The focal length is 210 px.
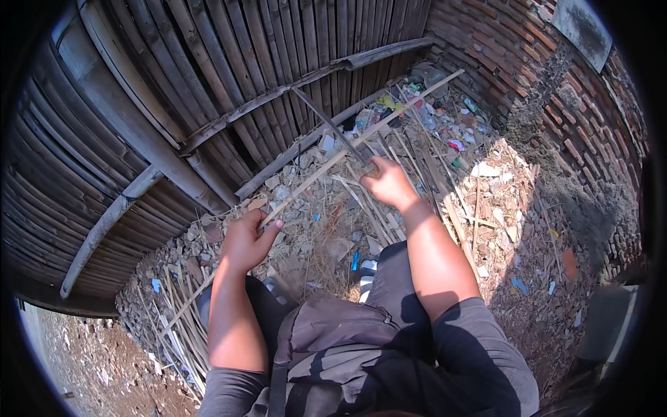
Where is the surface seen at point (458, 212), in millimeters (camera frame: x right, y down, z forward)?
(550, 32, 803)

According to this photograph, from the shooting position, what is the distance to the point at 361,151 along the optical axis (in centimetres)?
92.9

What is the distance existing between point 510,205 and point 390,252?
2.927ft

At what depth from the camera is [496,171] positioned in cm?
87.9

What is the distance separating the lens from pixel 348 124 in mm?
996

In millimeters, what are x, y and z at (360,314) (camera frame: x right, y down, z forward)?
(57, 205, 364)

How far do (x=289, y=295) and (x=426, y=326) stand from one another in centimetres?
50.1

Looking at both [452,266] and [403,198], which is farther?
[403,198]

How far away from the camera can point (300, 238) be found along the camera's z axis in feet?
2.609

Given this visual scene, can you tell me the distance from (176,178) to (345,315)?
0.588 m

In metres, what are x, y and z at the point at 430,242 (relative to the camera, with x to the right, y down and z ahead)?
(0.174, 0.064, 0.338)

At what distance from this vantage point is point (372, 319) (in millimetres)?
351

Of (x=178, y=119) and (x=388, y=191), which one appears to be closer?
(x=388, y=191)

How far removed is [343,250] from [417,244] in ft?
1.531

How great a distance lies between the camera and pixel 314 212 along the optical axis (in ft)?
2.769

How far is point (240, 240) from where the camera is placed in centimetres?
33.5

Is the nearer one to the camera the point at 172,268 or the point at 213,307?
the point at 213,307

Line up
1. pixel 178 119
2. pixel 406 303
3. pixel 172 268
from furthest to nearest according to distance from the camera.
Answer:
pixel 172 268
pixel 178 119
pixel 406 303

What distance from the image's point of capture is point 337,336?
1.053 feet

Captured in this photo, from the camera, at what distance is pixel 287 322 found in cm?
33.3

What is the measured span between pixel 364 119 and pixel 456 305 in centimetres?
93.4

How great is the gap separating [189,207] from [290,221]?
0.416 meters

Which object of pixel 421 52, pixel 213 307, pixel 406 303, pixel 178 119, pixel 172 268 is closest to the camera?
pixel 213 307
